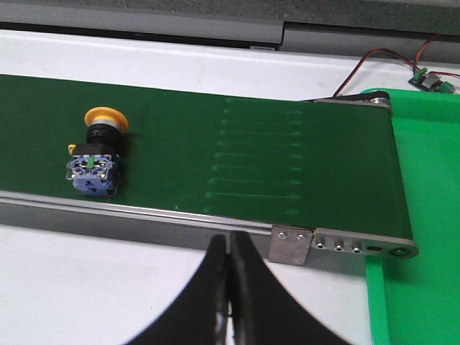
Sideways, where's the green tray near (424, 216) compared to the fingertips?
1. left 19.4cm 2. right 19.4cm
2
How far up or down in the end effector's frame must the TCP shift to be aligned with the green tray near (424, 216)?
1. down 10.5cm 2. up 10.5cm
1
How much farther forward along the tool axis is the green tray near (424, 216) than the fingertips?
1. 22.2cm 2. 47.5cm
1
